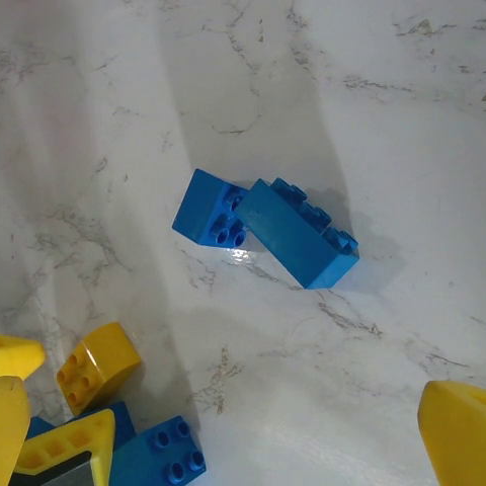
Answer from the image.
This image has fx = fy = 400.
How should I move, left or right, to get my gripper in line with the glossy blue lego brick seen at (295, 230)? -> right
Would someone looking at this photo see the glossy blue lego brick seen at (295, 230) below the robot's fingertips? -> no
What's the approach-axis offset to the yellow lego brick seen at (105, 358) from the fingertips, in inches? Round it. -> 5 inches
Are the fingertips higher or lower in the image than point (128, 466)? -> higher
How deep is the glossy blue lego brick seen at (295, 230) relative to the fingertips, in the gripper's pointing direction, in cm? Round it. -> 8 centimeters
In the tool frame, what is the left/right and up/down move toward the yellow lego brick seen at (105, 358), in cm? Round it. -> 7 centimeters left / 9 centimeters down
